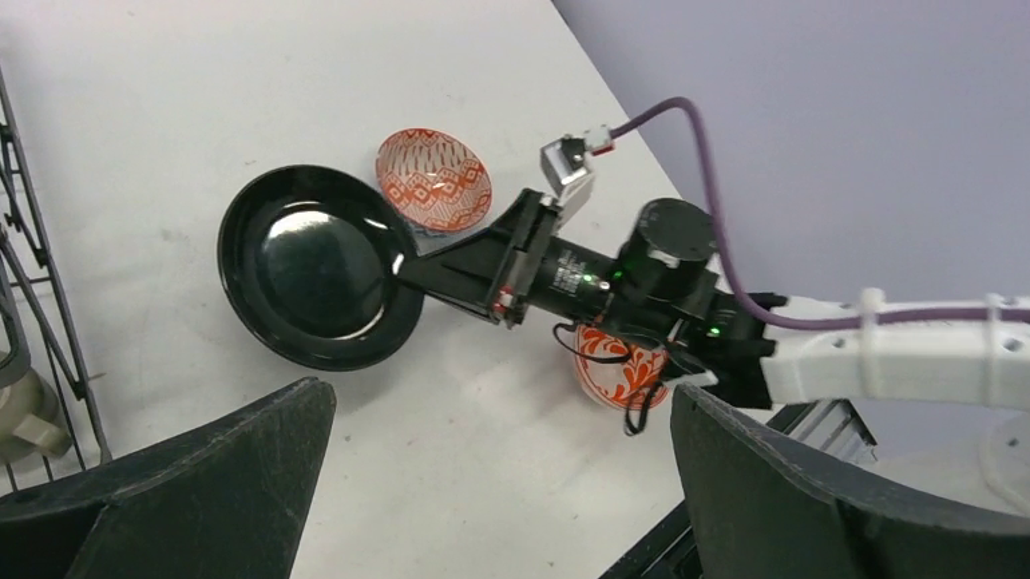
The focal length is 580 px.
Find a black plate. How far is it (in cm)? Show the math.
Position in the image: (315, 240)
Opposite edges: (303, 165), (334, 369)
Apparent span = sqrt((334 - 303)^2 + (369 - 165)^2) = 206 px
Real span: about 14.6 cm
Depth = focal length * real span / apparent span = 580 * 14.6 / 206 = 41.1 cm
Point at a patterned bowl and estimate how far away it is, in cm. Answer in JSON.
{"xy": [432, 177], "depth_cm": 60.4}
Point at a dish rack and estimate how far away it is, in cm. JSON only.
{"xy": [11, 301], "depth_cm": 20.8}
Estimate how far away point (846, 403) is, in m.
0.812
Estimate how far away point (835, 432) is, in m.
0.776
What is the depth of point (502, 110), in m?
0.719
